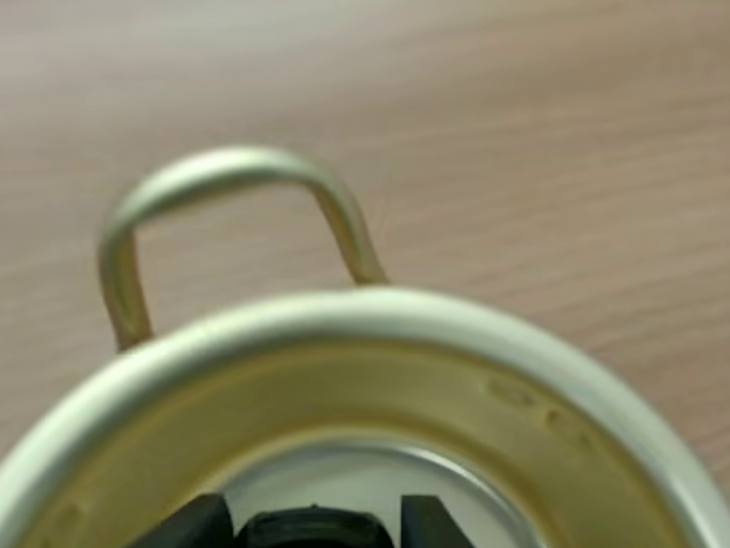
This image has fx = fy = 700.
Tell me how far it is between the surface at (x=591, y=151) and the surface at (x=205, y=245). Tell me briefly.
About 13.4 centimeters apart.
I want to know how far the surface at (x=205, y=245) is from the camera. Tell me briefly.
Depth: 22.5 centimeters.
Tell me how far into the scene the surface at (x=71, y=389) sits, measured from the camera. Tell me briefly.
Roughly 20.7 centimeters from the viewpoint.
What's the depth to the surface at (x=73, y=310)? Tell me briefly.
Approximately 21.6 centimeters.
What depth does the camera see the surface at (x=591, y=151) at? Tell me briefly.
24.2 centimeters.
